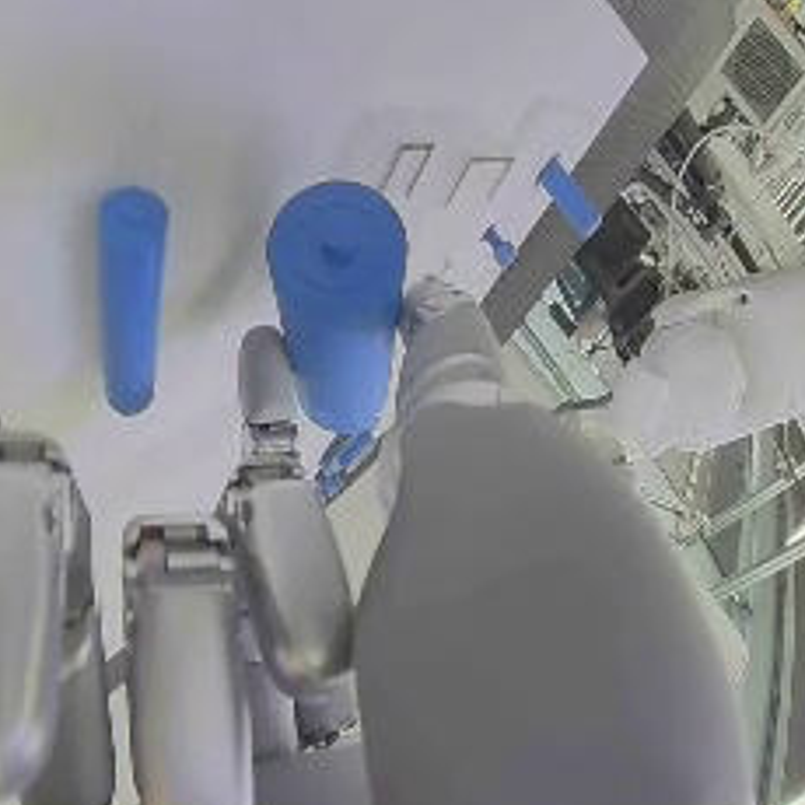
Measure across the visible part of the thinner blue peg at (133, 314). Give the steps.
True size ~ 5.0 cm
Endpoints: (133, 187), (133, 414)
Size in the image = 414 - 187 = 227 px
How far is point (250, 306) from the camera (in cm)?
15.4
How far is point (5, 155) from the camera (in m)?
0.062
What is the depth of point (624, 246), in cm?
161.5
